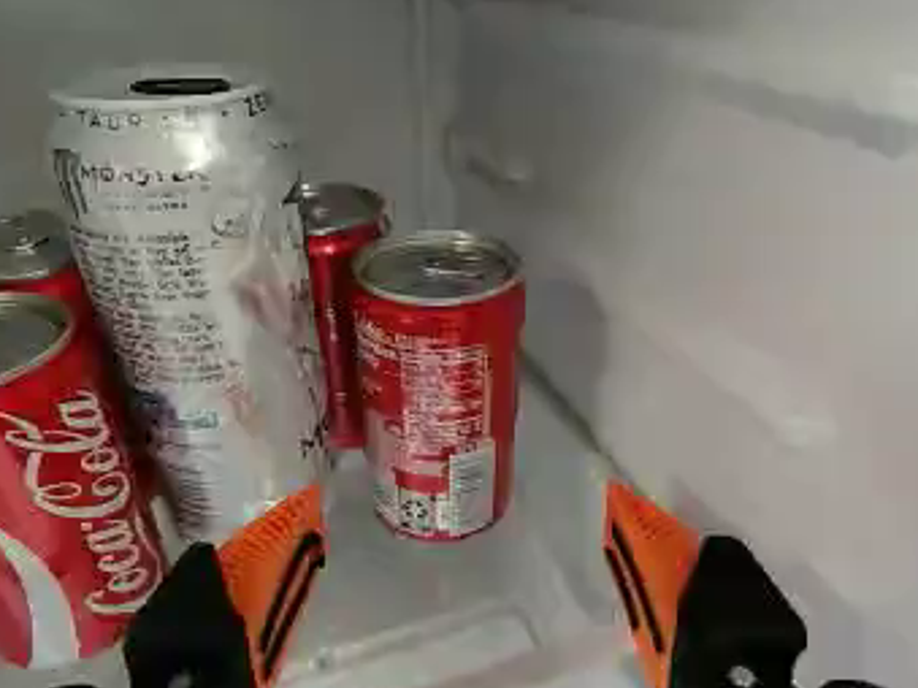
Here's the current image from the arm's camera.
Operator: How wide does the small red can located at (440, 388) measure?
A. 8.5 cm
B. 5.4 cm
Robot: B
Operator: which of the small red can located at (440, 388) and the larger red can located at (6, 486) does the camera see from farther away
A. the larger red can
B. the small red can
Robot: B
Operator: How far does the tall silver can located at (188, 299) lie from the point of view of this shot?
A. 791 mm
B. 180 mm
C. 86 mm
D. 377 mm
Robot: B
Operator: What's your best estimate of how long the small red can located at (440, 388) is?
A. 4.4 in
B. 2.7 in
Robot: A
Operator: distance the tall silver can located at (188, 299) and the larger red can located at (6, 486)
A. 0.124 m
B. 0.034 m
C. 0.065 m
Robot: C
